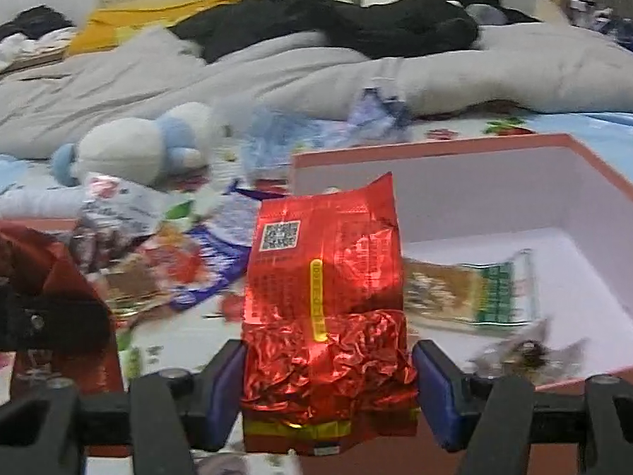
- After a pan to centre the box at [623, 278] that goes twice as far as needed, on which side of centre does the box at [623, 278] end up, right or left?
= left
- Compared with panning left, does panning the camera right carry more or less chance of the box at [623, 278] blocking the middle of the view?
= more
